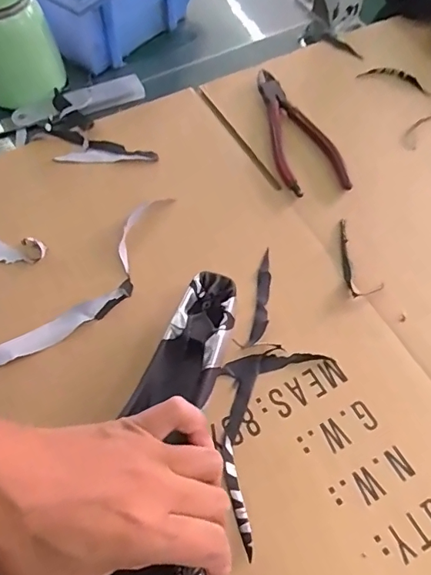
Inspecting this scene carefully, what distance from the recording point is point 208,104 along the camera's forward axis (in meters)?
0.447

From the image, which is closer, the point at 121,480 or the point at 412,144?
the point at 121,480

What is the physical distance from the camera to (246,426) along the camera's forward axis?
11.70 inches

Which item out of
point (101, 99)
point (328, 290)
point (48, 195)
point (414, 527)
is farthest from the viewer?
point (101, 99)

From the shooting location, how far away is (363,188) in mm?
393

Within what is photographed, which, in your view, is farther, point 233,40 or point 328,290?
point 233,40

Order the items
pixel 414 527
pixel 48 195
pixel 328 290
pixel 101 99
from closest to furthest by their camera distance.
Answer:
1. pixel 414 527
2. pixel 328 290
3. pixel 48 195
4. pixel 101 99

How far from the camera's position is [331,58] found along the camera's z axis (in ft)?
1.573

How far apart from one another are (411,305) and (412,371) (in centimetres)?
5.1

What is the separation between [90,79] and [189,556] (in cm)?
44.2

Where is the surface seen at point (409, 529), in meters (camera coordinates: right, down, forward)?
(0.114, 0.142, 0.271)

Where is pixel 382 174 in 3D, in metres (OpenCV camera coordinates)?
(0.147, -0.099, 0.403)

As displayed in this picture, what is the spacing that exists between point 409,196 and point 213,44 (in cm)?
28.1

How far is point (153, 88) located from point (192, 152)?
0.126 metres

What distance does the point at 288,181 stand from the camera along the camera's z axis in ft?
1.283

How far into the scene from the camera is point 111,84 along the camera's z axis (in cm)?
45.8

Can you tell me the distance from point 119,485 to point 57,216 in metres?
0.240

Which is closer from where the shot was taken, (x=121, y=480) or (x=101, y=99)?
(x=121, y=480)

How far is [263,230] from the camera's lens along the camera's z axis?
1.220ft

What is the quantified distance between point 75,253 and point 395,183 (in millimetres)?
275

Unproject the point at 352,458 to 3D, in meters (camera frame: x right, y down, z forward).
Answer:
(0.086, 0.107, 0.289)

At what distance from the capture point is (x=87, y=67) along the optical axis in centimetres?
47.8

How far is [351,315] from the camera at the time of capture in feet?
1.107
